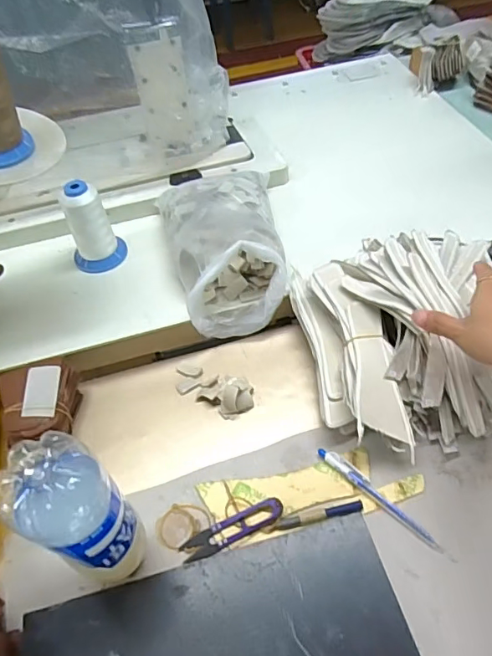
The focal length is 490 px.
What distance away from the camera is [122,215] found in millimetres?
686

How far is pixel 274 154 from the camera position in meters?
0.767

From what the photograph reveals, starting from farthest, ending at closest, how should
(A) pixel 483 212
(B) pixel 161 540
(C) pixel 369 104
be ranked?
(C) pixel 369 104, (A) pixel 483 212, (B) pixel 161 540

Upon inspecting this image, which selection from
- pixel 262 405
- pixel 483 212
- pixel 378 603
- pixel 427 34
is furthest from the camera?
pixel 427 34

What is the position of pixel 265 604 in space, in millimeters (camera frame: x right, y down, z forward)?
(16, 227, 404)

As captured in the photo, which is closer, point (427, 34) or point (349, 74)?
point (349, 74)

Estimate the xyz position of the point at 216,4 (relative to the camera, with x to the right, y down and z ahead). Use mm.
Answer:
(-144, -1567, 2384)

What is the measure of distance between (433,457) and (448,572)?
10.5cm

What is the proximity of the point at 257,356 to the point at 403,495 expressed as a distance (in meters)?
0.220

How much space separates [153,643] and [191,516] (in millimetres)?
107

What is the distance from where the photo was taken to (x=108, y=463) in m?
0.509

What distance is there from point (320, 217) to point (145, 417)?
373mm

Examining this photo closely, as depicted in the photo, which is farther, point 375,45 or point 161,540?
point 375,45

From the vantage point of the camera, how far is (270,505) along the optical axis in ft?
1.527

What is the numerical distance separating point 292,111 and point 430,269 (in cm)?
47.4

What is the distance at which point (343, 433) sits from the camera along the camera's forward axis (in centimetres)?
50.9

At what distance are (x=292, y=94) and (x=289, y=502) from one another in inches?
28.73

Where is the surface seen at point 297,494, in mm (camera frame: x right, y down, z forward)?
(50, 161, 478)

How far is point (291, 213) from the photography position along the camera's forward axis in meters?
0.714

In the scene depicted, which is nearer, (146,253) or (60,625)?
(60,625)

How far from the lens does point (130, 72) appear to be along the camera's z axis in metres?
0.689

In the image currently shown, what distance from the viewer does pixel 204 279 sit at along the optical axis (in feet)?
1.823

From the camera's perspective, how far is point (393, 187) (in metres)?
0.696
